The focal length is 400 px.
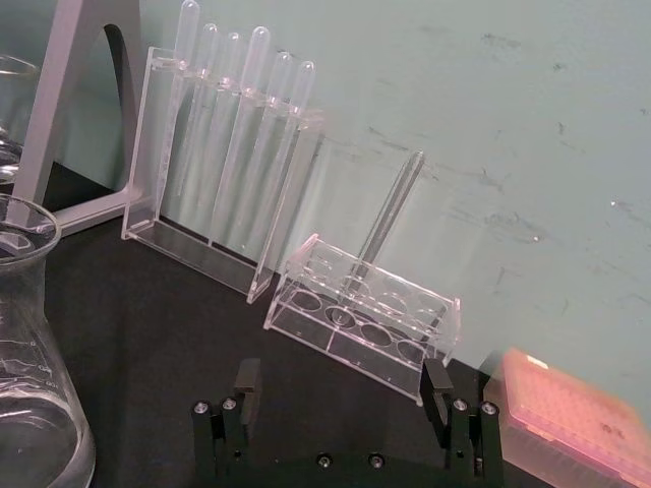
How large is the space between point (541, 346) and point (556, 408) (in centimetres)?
8.2

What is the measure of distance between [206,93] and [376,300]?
26.8 centimetres

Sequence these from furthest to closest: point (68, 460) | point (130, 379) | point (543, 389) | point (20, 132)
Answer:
point (20, 132), point (543, 389), point (130, 379), point (68, 460)

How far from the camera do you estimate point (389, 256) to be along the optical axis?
0.405 metres

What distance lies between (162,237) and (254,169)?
0.122 meters

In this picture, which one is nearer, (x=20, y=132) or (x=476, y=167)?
(x=476, y=167)

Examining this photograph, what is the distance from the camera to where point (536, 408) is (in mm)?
308

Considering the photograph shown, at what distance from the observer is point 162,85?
36.5cm

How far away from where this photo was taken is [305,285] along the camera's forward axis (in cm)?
42.2

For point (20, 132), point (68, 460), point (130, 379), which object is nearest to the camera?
point (68, 460)

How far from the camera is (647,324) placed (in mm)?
352

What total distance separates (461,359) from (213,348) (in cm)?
25.5

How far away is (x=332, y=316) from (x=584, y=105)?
10.99 inches

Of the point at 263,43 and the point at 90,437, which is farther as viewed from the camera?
the point at 263,43

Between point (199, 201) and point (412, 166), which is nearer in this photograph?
point (412, 166)

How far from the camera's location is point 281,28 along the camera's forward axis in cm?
36.3

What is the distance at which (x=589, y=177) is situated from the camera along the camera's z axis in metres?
0.327

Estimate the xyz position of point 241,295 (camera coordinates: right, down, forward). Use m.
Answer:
(-0.079, 0.050, 0.389)

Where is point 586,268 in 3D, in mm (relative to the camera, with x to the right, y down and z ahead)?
(233, 22, 351)

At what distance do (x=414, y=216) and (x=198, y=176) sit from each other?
23.5 centimetres

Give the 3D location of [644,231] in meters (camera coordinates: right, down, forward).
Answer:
(0.265, -0.011, 0.328)

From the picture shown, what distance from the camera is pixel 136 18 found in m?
0.345

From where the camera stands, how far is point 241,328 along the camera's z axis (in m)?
0.350
